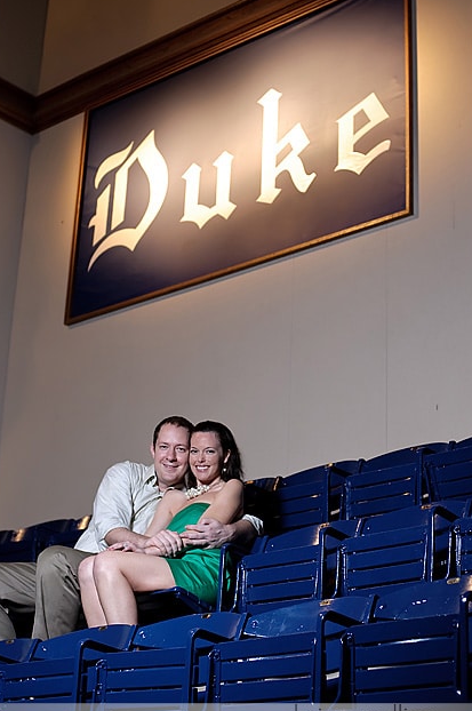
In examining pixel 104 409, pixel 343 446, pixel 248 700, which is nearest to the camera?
pixel 248 700

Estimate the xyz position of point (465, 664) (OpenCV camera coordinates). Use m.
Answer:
(0.54, 0.73, 2.59)

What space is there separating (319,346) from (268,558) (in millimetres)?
2451

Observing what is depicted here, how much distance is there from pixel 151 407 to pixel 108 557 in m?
3.09

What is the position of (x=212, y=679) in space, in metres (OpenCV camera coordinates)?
(-0.07, 0.90, 3.05)

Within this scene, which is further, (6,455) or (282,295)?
(6,455)

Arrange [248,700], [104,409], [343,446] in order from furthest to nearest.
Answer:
[104,409] > [343,446] > [248,700]

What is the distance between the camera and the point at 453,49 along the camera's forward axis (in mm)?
6193

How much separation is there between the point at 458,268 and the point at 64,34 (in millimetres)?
4329

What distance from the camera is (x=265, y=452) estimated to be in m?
6.33

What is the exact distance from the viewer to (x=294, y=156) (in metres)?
6.71

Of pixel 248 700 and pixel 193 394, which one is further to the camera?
pixel 193 394

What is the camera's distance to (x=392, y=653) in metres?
2.75

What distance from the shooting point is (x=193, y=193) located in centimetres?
720

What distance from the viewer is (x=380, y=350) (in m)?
5.99

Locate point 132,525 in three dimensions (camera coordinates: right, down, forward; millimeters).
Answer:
(-464, 757, 4899)

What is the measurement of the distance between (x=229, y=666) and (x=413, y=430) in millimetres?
2853

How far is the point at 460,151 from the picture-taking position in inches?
235

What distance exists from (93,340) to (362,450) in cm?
242

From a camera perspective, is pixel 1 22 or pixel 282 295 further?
pixel 1 22

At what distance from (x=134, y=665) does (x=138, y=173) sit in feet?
15.9

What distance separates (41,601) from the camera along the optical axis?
4340 millimetres

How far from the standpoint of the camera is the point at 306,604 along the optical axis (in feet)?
10.6
